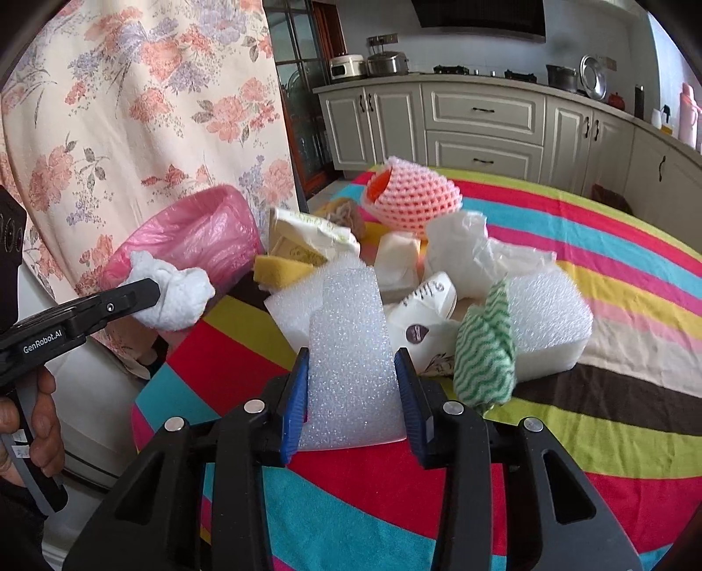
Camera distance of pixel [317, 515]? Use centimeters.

Pixel [317, 515] sits about 12.7 centimeters away.

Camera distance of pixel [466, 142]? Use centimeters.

Pixel [466, 142] sits about 134.4 centimeters away.

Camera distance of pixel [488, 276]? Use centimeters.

Pixel [488, 276] sits about 18.9 centimeters away.

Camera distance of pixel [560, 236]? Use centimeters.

Pixel [560, 236] sits about 26.4 centimeters away.

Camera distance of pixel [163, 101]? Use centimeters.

Pixel [163, 101] sits about 30.6 centimeters away.

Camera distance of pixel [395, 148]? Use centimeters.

Pixel [395, 148] sits about 162.5 centimeters away.

